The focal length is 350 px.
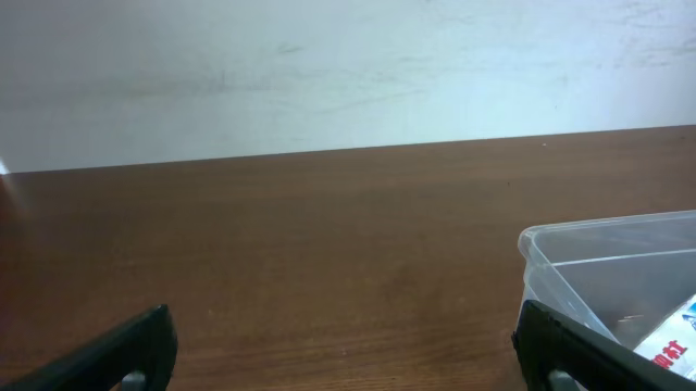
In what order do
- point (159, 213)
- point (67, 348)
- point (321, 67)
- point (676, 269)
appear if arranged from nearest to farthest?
1. point (676, 269)
2. point (67, 348)
3. point (159, 213)
4. point (321, 67)

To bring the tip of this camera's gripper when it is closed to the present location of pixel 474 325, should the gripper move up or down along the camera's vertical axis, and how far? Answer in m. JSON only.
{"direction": "down", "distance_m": 0.073}

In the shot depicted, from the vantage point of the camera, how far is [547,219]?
41.5 cm

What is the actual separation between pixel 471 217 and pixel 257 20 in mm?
414

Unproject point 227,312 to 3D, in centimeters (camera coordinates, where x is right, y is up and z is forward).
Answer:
(-10.9, -10.4, 31.6)

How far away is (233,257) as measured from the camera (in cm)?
38.2

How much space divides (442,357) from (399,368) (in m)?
0.034

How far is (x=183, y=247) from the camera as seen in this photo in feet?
1.317

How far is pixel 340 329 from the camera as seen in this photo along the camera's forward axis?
0.967 feet

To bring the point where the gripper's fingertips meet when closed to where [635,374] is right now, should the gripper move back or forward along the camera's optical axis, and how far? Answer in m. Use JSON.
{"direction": "back", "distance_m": 0.037}

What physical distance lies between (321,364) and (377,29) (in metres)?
0.474

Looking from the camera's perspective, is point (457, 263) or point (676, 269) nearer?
point (676, 269)

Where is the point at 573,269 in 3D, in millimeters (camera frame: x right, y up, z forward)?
(162, -53, 252)

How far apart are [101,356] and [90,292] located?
0.351 meters

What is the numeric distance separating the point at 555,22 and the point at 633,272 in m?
0.453

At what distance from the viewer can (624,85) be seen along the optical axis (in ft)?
1.990

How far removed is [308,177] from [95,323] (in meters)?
0.314

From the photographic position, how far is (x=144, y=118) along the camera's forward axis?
0.572 m

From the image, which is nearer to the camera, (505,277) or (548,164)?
(505,277)

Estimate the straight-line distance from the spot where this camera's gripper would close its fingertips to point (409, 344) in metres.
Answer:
0.207

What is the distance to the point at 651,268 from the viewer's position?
0.262 meters

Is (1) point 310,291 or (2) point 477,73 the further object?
(2) point 477,73

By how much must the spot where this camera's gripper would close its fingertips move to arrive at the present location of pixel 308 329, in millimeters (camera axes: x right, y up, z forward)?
(-34, -78, 201)

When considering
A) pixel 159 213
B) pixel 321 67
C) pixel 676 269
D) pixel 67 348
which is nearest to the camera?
pixel 676 269

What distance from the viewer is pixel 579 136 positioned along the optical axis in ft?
2.056

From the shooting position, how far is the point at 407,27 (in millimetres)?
540

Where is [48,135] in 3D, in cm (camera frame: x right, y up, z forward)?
(-49.4, 10.1, 57.3)
